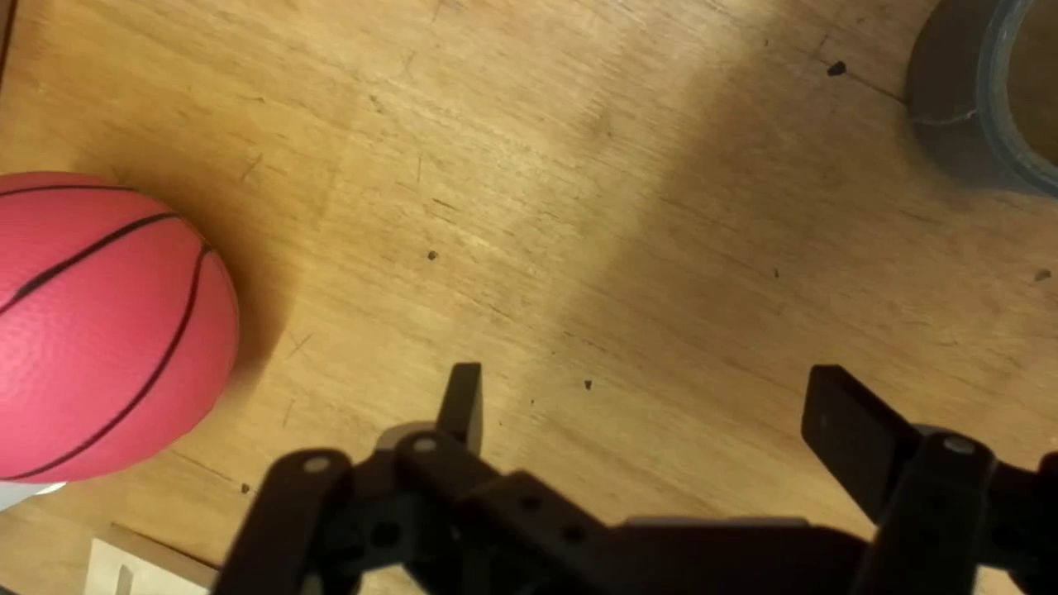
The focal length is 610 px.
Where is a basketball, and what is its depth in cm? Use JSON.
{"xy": [107, 330], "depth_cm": 20.0}
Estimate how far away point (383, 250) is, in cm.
27.7
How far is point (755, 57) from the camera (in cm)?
23.3
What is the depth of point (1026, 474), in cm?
11.7
